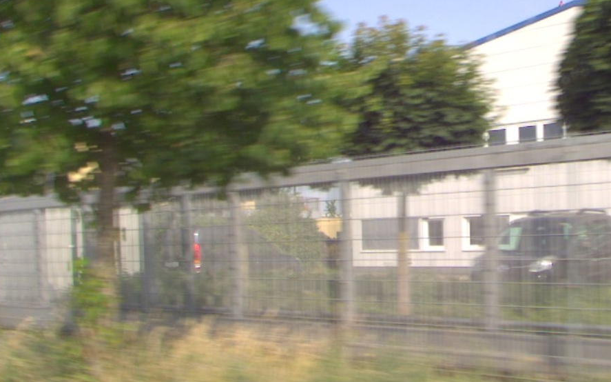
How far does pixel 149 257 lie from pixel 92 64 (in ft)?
19.6

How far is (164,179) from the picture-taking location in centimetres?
489

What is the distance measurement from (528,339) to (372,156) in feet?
11.0

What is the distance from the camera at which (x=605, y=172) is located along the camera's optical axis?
543 cm

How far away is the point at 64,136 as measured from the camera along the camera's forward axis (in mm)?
4542

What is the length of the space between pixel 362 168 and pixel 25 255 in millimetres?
6967

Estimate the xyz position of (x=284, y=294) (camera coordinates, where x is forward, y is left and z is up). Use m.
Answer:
(9.55, 0.27, -1.38)

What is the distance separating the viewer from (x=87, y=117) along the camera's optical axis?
476 cm

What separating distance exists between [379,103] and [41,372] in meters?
4.60

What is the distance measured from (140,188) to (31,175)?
2.78 ft

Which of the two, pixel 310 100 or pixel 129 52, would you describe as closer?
pixel 129 52

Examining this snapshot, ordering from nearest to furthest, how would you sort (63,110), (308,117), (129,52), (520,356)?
(129,52)
(308,117)
(63,110)
(520,356)

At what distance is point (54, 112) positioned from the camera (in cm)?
447

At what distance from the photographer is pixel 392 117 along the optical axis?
8259 millimetres

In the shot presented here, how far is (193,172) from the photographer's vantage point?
5132 millimetres

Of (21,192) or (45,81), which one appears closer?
(45,81)

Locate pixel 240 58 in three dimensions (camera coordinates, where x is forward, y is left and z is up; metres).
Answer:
(4.23, 0.36, 0.75)

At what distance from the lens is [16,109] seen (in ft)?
13.2

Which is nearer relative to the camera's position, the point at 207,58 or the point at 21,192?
the point at 207,58

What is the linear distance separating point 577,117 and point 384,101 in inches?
89.2

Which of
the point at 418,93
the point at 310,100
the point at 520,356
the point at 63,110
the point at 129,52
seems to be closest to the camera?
the point at 129,52

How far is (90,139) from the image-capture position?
17.7ft

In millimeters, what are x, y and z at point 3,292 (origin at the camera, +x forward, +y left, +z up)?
(12404, 4924, -1668)
